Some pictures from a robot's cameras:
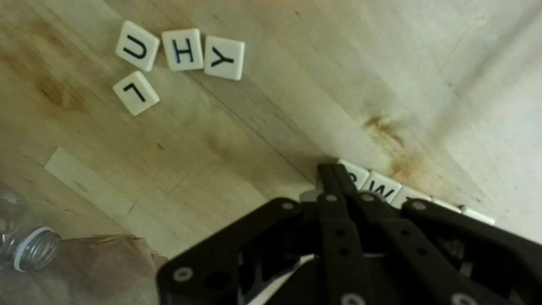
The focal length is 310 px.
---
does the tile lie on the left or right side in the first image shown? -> Left
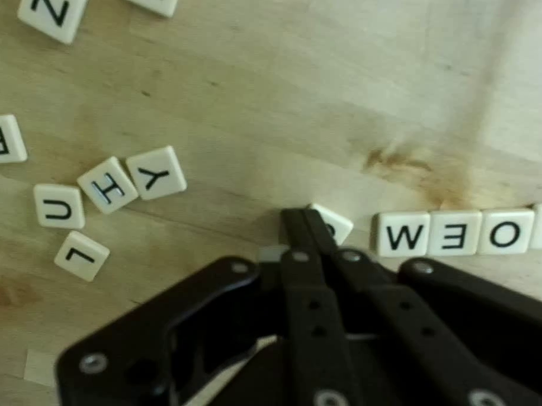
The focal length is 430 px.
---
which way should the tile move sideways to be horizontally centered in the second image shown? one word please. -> Right
